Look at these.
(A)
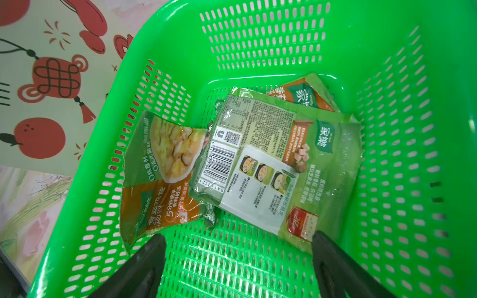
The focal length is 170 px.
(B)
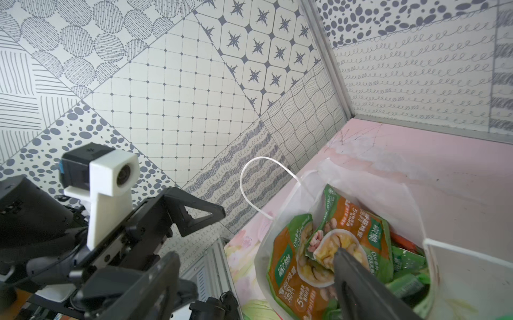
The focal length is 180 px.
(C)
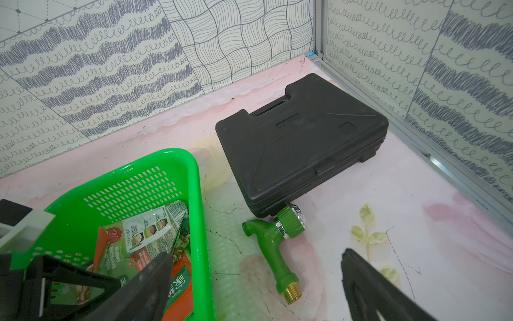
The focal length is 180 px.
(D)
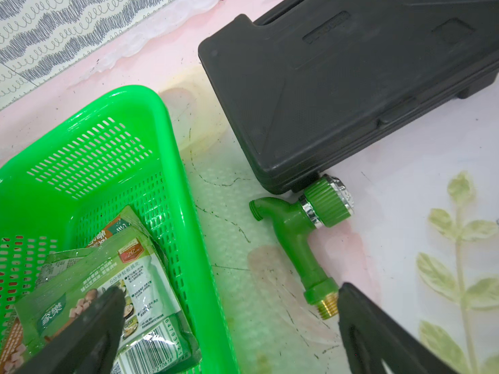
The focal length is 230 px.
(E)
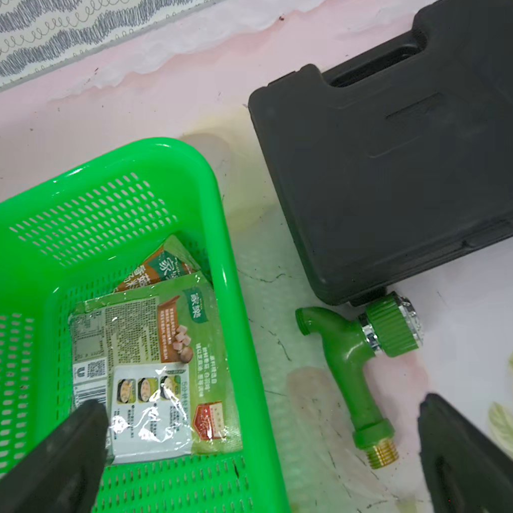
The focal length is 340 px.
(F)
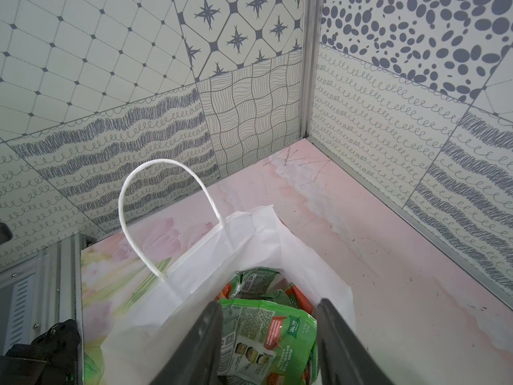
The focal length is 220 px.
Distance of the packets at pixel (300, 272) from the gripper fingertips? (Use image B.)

Approximately 0.223 meters.

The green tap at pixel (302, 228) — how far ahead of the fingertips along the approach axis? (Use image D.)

That'd be 0.091 meters.

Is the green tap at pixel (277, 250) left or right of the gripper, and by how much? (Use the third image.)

It's 0.029 meters right.

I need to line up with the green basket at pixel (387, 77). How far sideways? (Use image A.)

Something like 0.117 meters right.

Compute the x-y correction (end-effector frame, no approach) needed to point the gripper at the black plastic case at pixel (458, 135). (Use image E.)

0.138 meters right and 0.032 meters up, roughly.

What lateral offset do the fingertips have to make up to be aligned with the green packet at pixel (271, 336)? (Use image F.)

Probably 0.006 meters right.

